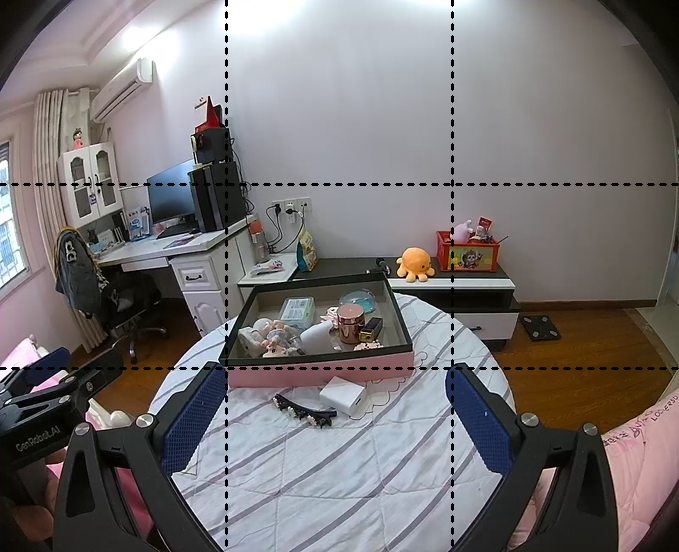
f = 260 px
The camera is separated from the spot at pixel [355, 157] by 131.5 cm.
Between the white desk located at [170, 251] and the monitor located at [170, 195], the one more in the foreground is the white desk.
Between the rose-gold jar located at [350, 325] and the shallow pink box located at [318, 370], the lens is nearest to the shallow pink box.
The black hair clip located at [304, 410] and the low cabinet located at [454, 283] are 108.9 cm apart.
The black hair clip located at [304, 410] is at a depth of 31.5 cm.
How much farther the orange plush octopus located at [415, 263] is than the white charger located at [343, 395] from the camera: 91.2 cm.
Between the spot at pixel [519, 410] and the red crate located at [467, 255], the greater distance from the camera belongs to the red crate located at [467, 255].
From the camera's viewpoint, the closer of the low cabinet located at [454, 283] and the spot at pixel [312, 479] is the spot at pixel [312, 479].
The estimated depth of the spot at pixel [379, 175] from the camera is 133.8 cm.
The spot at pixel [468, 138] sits 112.2 cm from the camera.
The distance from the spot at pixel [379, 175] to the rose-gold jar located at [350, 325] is 117.5 cm.
